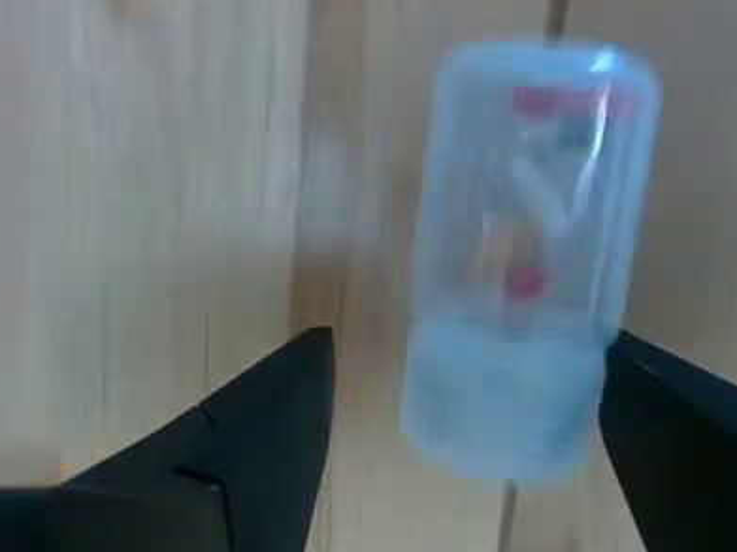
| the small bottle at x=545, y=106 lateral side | right |
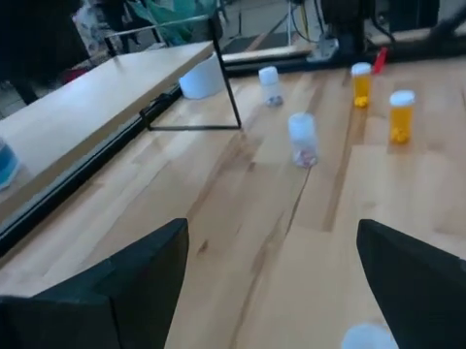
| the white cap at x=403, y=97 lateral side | right |
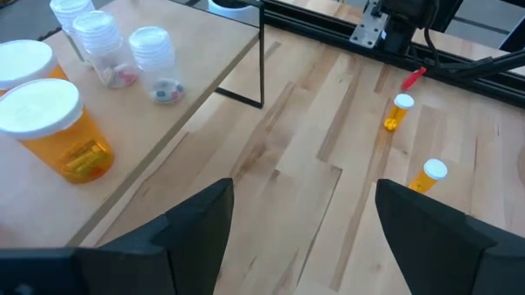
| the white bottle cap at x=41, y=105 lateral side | left |
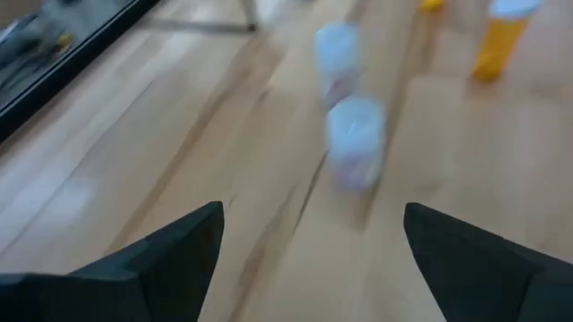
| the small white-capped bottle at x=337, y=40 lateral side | right |
